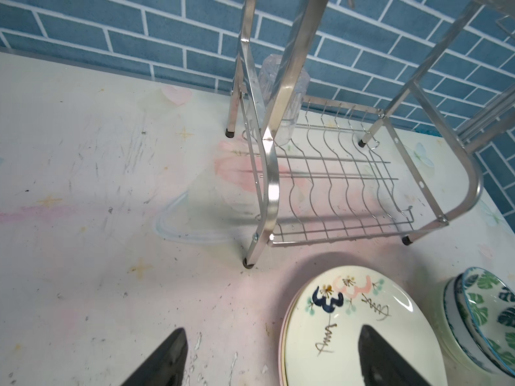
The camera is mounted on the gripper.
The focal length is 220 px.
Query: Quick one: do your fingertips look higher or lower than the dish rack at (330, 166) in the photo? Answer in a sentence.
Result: The fingertips are lower in the photo.
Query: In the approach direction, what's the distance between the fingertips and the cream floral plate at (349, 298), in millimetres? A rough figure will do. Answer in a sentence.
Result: Along the gripper's pointing direction, the cream floral plate at (349, 298) lies ahead of the fingertips by 147 millimetres.
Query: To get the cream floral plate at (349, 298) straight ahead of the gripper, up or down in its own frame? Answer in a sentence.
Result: In the end effector's frame, the vertical direction toward the cream floral plate at (349, 298) is down.
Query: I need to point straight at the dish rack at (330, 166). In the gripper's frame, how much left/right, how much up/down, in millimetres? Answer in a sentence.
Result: To line the gripper up with the dish rack at (330, 166) in its own frame, it should move 126 millimetres right and 37 millimetres down.
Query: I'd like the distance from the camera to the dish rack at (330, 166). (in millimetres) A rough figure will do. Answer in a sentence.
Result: The picture puts the dish rack at a depth of 444 millimetres.
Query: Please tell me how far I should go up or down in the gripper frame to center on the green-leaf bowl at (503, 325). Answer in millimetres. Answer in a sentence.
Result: The gripper's vertical error to the green-leaf bowl at (503, 325), expressed in its own frame, is 182 millimetres down.
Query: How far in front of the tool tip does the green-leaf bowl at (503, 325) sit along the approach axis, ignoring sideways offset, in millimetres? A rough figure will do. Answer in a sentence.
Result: The green-leaf bowl lies ahead of the gripper tips, along the gripper axis, by 140 millimetres.
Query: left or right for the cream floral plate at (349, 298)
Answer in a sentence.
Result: Relative to my fingers, the cream floral plate at (349, 298) is on my right.
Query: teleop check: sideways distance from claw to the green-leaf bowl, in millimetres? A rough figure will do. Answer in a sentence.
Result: The sideways correction needed to align the end effector with the green-leaf bowl is 331 millimetres right.
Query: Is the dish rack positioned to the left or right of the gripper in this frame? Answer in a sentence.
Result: Compared with the jaws, the dish rack is off to the right.
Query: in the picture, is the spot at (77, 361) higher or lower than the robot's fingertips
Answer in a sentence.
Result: In the picture, the spot at (77, 361) appears lower than the robot's fingertips.
